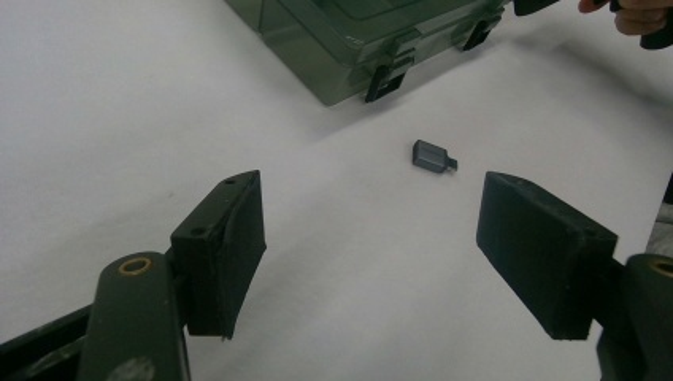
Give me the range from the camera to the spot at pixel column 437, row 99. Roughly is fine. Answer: 23 cm.
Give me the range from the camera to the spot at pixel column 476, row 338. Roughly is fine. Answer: 16 cm.
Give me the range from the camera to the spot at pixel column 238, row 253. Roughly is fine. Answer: 8 cm.
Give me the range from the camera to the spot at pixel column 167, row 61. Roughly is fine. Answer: 18 cm.
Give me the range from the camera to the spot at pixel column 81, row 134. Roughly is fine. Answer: 14 cm.
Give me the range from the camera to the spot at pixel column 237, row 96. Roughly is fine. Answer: 18 cm.
